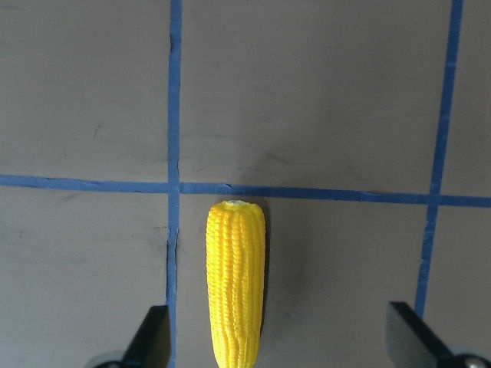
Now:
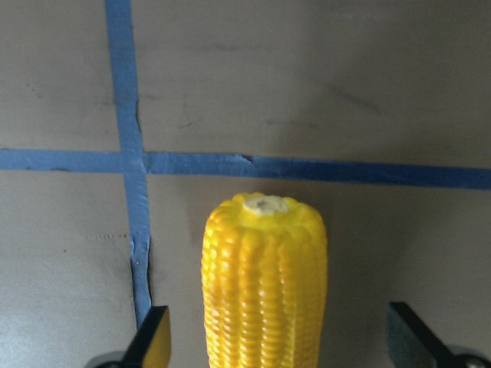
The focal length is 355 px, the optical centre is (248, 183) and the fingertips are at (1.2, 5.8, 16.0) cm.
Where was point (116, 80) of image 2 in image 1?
[169, 149]
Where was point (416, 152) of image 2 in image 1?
[307, 182]
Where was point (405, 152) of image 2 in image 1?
[302, 182]
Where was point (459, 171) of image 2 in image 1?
[329, 191]
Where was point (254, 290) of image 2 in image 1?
[229, 235]
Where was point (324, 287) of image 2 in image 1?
[263, 242]
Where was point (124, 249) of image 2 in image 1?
[164, 235]
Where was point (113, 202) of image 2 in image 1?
[161, 208]
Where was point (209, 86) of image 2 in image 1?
[211, 152]
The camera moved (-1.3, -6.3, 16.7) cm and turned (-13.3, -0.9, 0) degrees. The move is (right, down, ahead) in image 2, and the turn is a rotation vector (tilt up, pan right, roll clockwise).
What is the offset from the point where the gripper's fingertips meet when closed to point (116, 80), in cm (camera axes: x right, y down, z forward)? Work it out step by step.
Same point in image 1: (169, 149)
Lens distortion: small
Corrected for the turn = (169, 149) rotated by (13.3, 0.9, 0) degrees = (171, 63)
Shift in x = 171 - 116 = 55 px
Pixels from centre = 171 - 248 = -77 px
Depth = (focal length * move right - pixels from centre * move ahead) / shift = (355 * (-1.3) - (-77) * 16.7) / 55 = (-461.5 - (-1285.9)) / 55 = 824.4 / 55 = 15.0 cm
Right of the camera = (x - centre x) * depth / focal length = (116 - 248) * 15.0 / 355 = -5.6 cm
Down from the camera = (y - centre y) * depth / focal length = (80 - 183) * 15.0 / 355 = -4.4 cm
From the fingertips = (right, down, depth) - fingertips = (-5.6, -4.4, 15.0) - (1.2, 5.8, 16.0) = (-6.8, -10.2, -1.0) cm
Is that point where the fingertips would close? no
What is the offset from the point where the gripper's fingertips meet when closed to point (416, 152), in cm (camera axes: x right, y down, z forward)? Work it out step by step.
Same point in image 1: (307, 182)
Lens distortion: small
Corrected for the turn = (307, 182) rotated by (13.3, 0.9, 0) degrees = (315, 98)
Shift in x = 315 - 416 = -101 px
Pixels from centre = 315 - 248 = 67 px
Depth = (focal length * move right - pixels from centre * move ahead) / shift = (355 * (-1.3) - 67 * 16.7) / (-101) = (-461.5 - 1118.9) / (-101) = -1580.4 / (-101) = 15.6 cm
Right of the camera = (x - centre x) * depth / focal length = (416 - 248) * 15.6 / 355 = 7.4 cm
Down from the camera = (y - centre y) * depth / focal length = (152 - 183) * 15.6 / 355 = -1.4 cm
From the fingertips = (right, down, depth) - fingertips = (7.4, -1.4, 15.6) - (1.2, 5.8, 16.0) = (6.2, -7.2, -0.4) cm
Is that point where the fingertips would close? no
